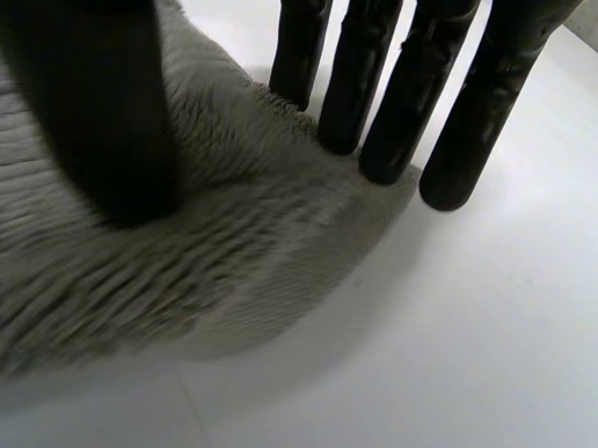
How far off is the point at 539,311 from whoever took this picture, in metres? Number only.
0.193
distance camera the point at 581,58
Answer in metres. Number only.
0.421
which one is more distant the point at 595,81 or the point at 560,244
point at 595,81
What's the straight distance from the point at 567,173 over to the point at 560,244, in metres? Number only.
0.061
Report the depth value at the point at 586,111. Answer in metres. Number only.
0.329
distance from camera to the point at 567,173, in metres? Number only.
0.255
